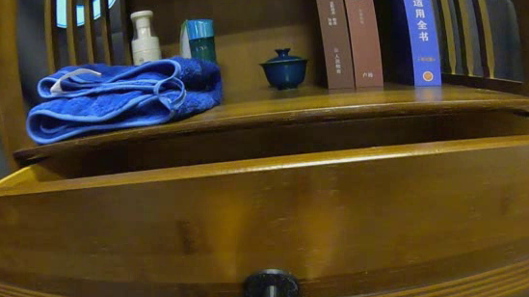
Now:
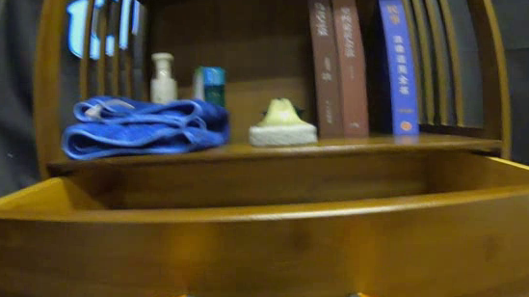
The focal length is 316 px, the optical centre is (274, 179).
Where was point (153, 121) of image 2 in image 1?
[124, 89]
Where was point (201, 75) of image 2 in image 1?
[187, 30]
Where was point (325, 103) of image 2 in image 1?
[332, 52]
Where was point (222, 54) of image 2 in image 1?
[210, 7]
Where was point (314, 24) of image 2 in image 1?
out of view
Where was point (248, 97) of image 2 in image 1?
[242, 50]
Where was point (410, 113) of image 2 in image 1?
[432, 62]
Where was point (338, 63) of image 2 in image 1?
[345, 6]
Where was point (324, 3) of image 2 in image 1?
out of view
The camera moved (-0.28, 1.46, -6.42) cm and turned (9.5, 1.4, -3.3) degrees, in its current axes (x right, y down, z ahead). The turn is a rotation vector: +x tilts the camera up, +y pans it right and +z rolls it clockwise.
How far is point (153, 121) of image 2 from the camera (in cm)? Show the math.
Match in image 1: (124, 89)
Lens distortion: too large to triangulate
Depth ~ 31.5 cm
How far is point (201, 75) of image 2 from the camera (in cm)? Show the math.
Match in image 1: (187, 30)
Lens distortion: too large to triangulate
Depth ~ 49.6 cm
